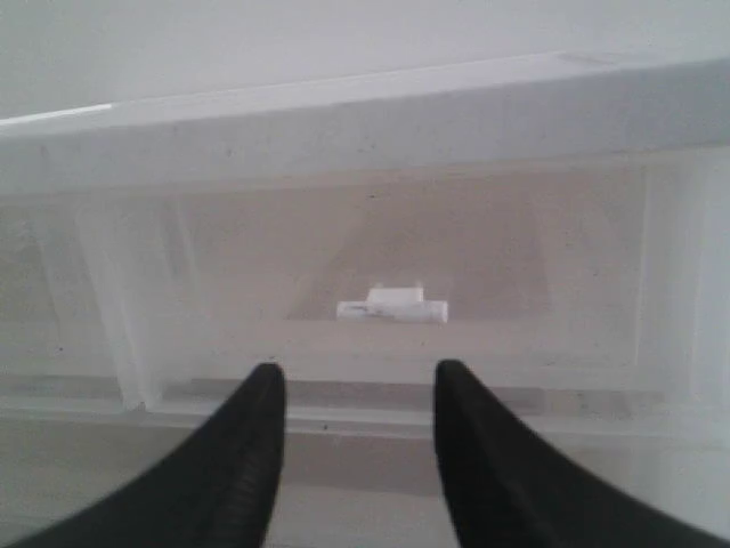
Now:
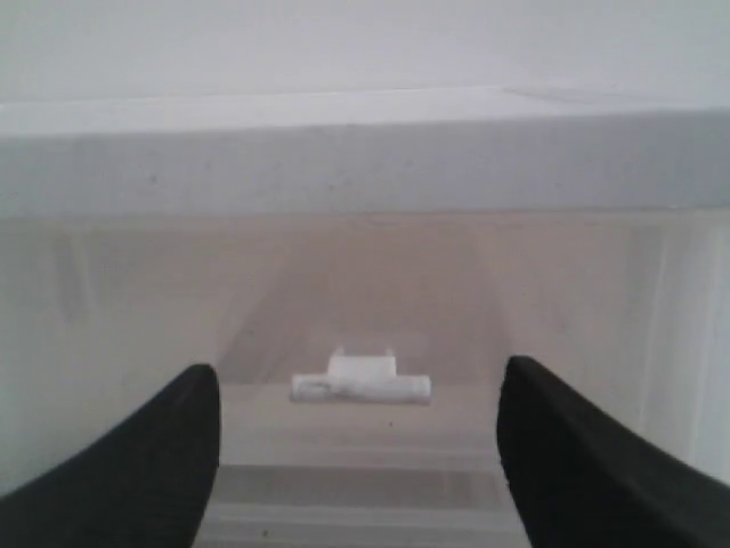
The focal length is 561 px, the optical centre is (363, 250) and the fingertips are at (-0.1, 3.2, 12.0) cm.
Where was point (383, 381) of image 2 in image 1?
[410, 305]
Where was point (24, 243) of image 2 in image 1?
[138, 207]
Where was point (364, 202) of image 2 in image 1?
[386, 160]
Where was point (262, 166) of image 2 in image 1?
[307, 136]
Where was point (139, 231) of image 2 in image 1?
[220, 193]
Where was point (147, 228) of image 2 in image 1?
[226, 191]
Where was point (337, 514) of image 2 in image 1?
[384, 417]
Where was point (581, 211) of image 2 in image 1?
[567, 157]
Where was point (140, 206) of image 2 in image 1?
[220, 172]
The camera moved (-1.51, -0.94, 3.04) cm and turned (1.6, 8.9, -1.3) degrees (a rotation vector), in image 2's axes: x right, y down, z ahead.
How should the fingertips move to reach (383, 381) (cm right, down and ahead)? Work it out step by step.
Same point in image 1: (410, 305)
Lens distortion: small
With the camera's turn undone = (410, 305) rotated by (-1.6, -8.9, 1.3) degrees = (321, 321)
Shift in x = 321 − 383 = -62 px
Pixels from centre = 321 − 363 = -42 px
Depth = (focal length × move right − pixels from centre × move ahead) / shift = (561 × (-1.51) − (-42) × 3.04) / (-62) = (-847.11 − (-127.68)) / (-62) = -719.43 / (-62) = 11.6 cm
Right of the camera = (x − centre x) × depth / focal length = (383 − 363) × 11.6 / 561 = 0.4 cm
Down from the camera = (y − centre y) × depth / focal length = (381 − 250) × 11.6 / 561 = 2.7 cm
From the fingertips = (right, down, depth) − fingertips = (0.4, 2.7, 11.6) − (-0.1, 3.2, 12.0) = (0.5, -0.5, -0.4) cm
Between the fingers? yes
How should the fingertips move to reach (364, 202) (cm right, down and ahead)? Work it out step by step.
Same point in image 1: (386, 160)
Lens distortion: small
With the camera's turn undone = (386, 160) rotated by (-1.6, -8.9, 1.3) degrees = (301, 175)
Shift in x = 301 − 364 = -63 px
Pixels from centre = 301 − 363 = -62 px
Depth = (focal length × move right − pixels from centre × move ahead) / shift = (561 × (-1.51) − (-62) × 3.04) / (-63) = (-847.11 − (-188.48)) / (-63) = -658.63 / (-63) = 10.5 cm
Right of the camera = (x − centre x) × depth / focal length = (364 − 363) × 10.5 / 561 = 0.0 cm
Down from the camera = (y − centre y) × depth / focal length = (202 − 250) × 10.5 / 561 = -0.9 cm
From the fingertips = (right, down, depth) − fingertips = (0.0, -0.9, 10.5) − (-0.1, 3.2, 12.0) = (0.1, -4.1, -1.5) cm
Between the fingers? no
